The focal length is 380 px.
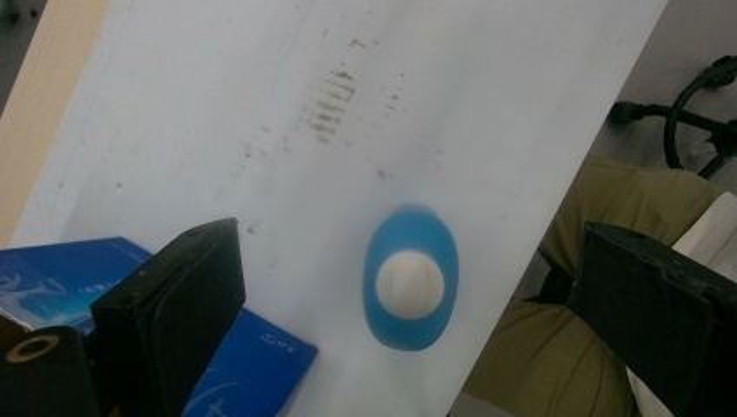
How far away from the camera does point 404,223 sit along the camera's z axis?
0.700 ft

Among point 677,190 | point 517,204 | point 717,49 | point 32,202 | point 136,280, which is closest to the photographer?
point 136,280

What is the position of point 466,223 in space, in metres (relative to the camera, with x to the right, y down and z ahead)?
(0.093, 0.014, 0.361)

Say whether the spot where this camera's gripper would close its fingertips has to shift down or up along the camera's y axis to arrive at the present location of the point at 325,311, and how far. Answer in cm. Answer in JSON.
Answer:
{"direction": "down", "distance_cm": 9.6}

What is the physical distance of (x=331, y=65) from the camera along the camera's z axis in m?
0.372

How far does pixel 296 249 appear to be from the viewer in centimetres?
38.0

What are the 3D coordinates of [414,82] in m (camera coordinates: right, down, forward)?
(0.044, -0.122, 0.363)

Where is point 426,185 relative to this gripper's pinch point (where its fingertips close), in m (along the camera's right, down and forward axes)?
(0.046, -0.031, 0.251)

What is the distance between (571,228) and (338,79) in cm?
34.4

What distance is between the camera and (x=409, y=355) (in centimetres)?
37.0

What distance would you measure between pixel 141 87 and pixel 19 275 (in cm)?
21.8

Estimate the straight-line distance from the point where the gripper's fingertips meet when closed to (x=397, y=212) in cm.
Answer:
25.5

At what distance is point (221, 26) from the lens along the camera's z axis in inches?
15.13

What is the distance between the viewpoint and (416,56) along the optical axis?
363mm

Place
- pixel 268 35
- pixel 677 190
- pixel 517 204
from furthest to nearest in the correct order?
pixel 677 190 → pixel 268 35 → pixel 517 204

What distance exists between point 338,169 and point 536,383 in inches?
14.55

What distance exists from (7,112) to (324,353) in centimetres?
43.8

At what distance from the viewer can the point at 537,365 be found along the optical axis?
47.8 cm

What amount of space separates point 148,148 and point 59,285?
0.559ft

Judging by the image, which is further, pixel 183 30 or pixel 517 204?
pixel 183 30

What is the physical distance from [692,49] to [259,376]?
118.3cm

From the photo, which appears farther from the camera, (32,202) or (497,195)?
(32,202)

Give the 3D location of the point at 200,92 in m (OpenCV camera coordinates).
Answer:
(-0.174, -0.120, 0.389)

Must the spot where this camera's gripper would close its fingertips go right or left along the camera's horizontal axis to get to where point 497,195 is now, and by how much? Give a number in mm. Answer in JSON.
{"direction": "right", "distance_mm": 112}

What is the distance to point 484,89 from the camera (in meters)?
0.356

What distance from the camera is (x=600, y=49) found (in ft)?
1.129
